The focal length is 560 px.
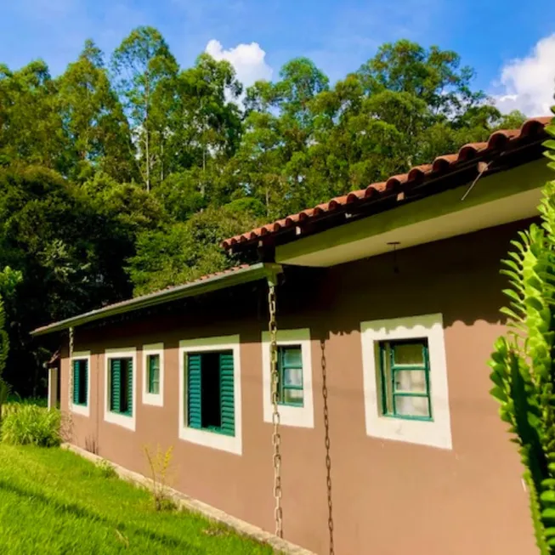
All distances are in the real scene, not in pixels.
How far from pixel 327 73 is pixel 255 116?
5.62m

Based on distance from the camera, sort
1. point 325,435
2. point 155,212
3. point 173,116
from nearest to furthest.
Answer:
point 325,435 → point 155,212 → point 173,116

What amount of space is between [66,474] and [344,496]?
20.4ft

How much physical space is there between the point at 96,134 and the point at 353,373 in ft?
118

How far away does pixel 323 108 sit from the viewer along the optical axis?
29.2m

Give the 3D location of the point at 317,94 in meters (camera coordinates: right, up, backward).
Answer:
(2.22, 10.13, -30.86)

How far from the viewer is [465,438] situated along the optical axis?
4.71 m

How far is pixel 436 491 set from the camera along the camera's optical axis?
16.1 ft

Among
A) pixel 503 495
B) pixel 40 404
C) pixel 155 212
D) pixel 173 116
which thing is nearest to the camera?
pixel 503 495

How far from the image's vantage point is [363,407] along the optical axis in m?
5.68

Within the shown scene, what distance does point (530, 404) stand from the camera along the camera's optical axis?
190 cm

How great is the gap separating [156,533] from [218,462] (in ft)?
6.21

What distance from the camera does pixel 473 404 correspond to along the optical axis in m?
4.68

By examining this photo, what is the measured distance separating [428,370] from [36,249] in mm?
22247

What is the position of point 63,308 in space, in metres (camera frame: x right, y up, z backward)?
(-9.18, -1.35, -23.86)

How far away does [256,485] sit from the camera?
706 centimetres

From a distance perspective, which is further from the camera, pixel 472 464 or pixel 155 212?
pixel 155 212

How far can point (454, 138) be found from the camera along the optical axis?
26266mm

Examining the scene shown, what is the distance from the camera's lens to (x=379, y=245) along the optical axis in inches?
203

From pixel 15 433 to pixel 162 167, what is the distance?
2746 cm

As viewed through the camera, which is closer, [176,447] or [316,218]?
[316,218]

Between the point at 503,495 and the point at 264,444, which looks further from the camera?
the point at 264,444

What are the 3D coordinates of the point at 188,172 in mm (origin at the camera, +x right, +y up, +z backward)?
(-5779, 6824, -36031)
